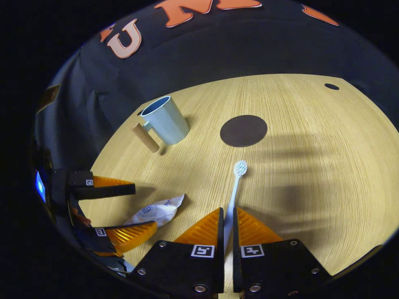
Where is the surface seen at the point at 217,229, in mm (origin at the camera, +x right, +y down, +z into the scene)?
(12, 79, 96)

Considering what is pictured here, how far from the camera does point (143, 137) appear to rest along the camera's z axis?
233mm

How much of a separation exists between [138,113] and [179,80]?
0.26 m

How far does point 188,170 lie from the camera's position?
218mm

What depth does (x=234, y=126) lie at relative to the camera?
0.24m

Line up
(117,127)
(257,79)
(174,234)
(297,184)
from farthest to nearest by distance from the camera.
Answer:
(117,127) → (257,79) → (174,234) → (297,184)

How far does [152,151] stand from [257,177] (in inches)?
7.90

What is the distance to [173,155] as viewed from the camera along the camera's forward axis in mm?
260

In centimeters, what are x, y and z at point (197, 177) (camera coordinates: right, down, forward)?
(-0.4, 4.9, 20.1)

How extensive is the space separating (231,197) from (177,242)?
9.2 cm

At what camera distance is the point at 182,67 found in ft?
1.53

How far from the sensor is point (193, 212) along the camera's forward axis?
6.44 inches

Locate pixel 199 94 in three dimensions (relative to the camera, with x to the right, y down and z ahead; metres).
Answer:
(-0.007, -0.211, 0.422)

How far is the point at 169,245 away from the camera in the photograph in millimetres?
67

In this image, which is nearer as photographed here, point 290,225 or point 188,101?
point 290,225

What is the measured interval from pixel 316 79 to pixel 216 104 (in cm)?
36.7

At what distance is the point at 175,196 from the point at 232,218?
0.330ft

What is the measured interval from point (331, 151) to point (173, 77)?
2.087 ft

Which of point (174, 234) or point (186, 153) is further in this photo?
point (186, 153)

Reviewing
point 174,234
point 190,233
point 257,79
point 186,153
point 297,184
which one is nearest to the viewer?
point 190,233

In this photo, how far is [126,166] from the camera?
317mm

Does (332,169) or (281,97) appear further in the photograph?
(281,97)

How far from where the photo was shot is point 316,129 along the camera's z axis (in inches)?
6.17
